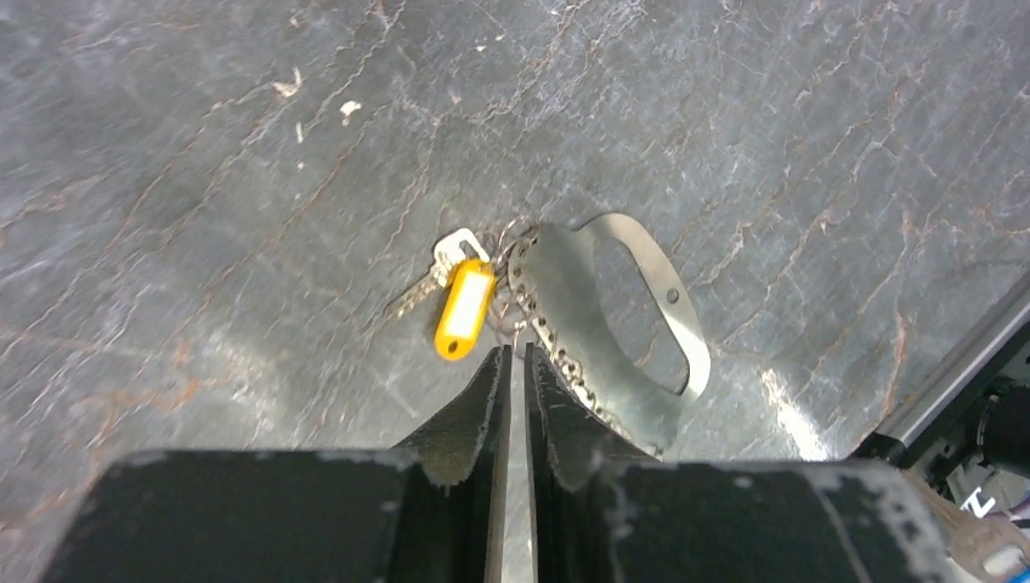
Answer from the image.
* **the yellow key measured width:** 0.019 m
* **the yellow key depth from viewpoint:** 0.243 m
